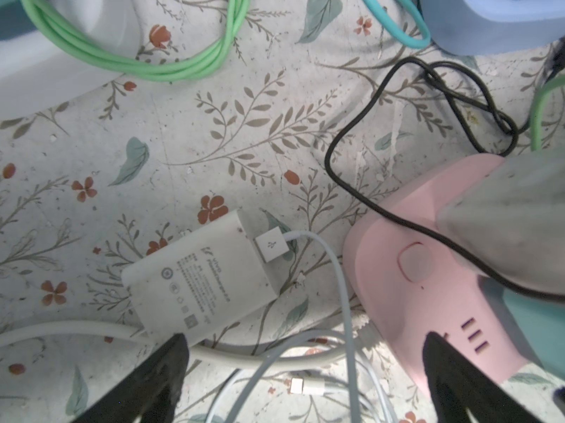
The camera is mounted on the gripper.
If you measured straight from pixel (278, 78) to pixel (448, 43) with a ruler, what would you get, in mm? 99
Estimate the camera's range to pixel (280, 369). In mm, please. 136
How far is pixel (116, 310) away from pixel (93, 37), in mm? 126
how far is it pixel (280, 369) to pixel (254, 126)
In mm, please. 131
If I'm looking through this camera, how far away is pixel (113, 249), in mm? 140
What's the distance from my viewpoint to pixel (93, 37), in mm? 112
